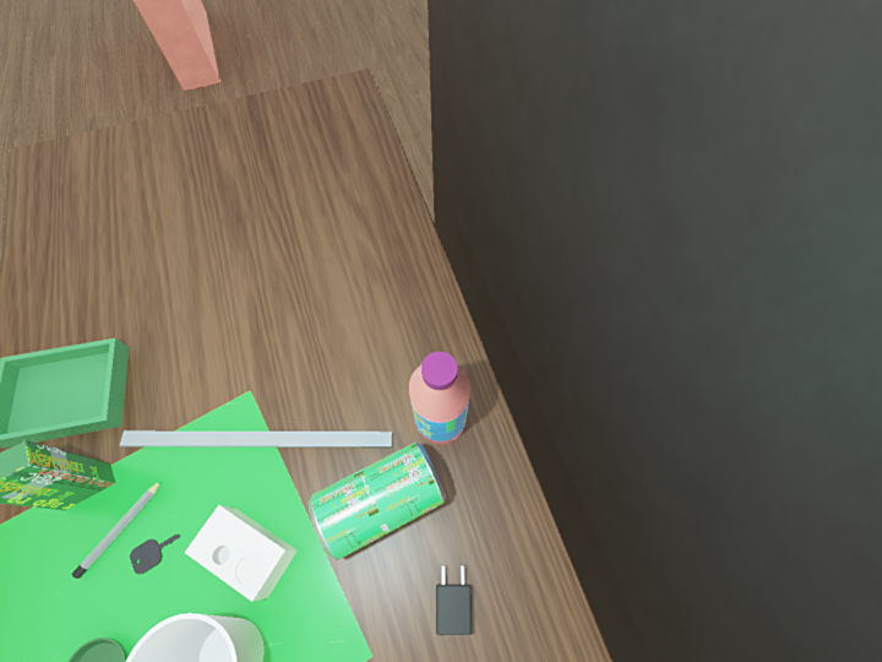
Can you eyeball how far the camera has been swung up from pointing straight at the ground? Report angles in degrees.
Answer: About 25 degrees
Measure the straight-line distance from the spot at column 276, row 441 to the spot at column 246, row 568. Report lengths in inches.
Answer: About 5.0 inches
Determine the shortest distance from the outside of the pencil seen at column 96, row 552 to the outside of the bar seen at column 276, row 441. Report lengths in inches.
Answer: About 1.5 inches
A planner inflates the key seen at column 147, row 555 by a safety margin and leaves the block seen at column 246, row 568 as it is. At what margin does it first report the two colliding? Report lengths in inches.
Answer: About 1.3 inches
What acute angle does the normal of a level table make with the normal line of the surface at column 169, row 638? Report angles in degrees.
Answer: About 82 degrees
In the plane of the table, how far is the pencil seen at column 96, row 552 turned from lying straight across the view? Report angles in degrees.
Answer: About 56 degrees
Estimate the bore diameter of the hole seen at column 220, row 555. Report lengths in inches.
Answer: About 0.7 inches
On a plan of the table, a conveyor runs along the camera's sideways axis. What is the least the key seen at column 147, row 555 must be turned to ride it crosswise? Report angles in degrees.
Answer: About 57 degrees
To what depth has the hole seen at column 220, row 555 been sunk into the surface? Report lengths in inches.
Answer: About 0.6 inches
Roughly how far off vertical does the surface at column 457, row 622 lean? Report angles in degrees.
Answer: About 90 degrees
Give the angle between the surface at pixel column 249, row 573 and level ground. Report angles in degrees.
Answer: About 1 degree
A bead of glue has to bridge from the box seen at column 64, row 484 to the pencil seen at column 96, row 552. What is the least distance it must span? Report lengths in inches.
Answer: About 1.4 inches
